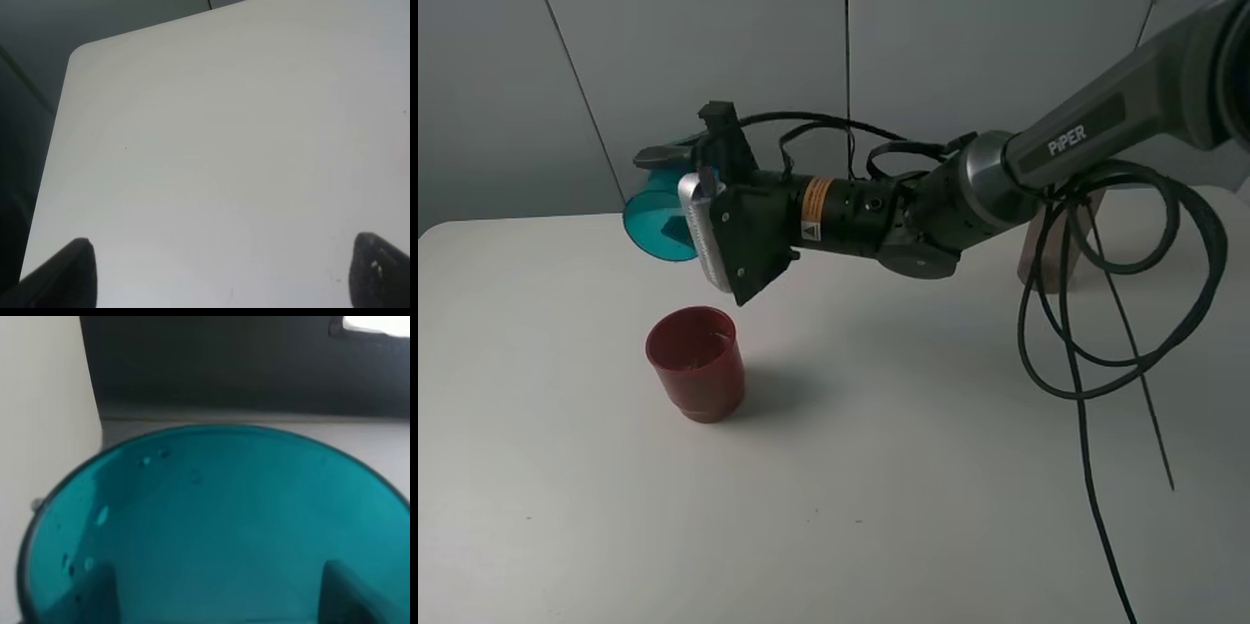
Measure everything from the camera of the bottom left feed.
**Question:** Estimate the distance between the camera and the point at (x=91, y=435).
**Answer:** approx. 54.2 cm

